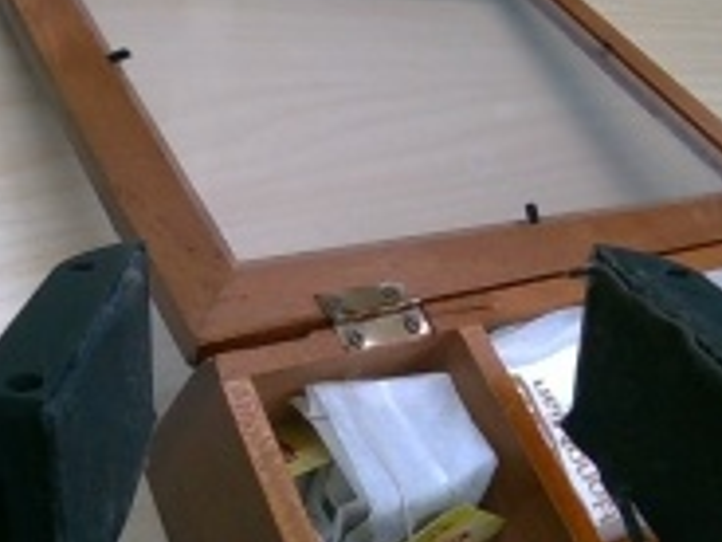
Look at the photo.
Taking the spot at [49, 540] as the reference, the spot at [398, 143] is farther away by 239 millimeters.
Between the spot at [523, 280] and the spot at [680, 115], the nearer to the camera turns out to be the spot at [523, 280].
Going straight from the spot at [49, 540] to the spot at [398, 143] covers 252 millimeters.
